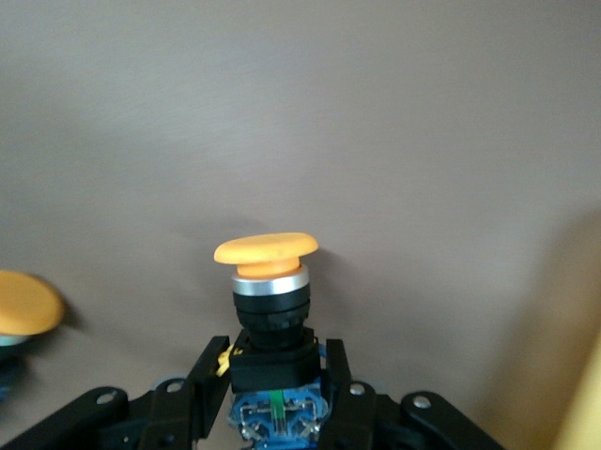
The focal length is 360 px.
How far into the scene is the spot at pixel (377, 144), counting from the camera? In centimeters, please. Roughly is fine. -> It's 17 cm away.
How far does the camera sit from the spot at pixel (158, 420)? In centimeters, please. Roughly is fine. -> Somewhere near 10 cm.
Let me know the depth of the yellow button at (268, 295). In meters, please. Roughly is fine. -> Estimated at 0.13 m.
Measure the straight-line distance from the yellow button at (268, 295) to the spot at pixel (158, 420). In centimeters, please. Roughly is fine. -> approx 5 cm
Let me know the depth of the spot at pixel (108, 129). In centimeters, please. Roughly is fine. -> Roughly 18 cm from the viewpoint.
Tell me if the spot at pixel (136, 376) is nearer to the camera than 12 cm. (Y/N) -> N.
